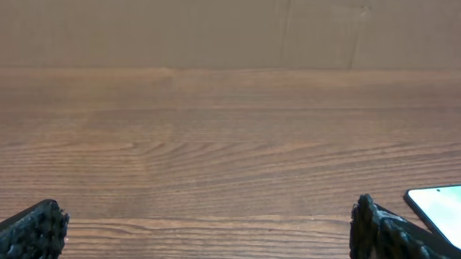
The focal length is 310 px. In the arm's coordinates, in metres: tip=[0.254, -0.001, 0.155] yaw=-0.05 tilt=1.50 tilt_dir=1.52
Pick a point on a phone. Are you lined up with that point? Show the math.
Phone: pixel (457, 214)
Spot straight below the gripper: below the picture
Offset right in the picture ~ 0.249 m
Offset up in the picture ~ 0.141 m
Picture right, in the arm's axes = (cos(yaw), sin(yaw)) = (cos(-0.05), sin(-0.05)) = (0.999, -0.050)
Picture up, in the arm's axes = (-sin(yaw), cos(yaw)) = (0.050, 0.999)
Move = offset right * picture right + offset up * picture up = 0.249 * (0.999, -0.050) + 0.141 * (0.050, 0.999) = (0.256, 0.128) m
Target = tip + move = (0.254, -0.001) + (0.256, 0.128) = (0.510, 0.127) m
Distance to move = sqrt(0.256**2 + 0.128**2) = 0.286 m
Lined up (within 0.02 m)? 0.286 >= 0.02, so no
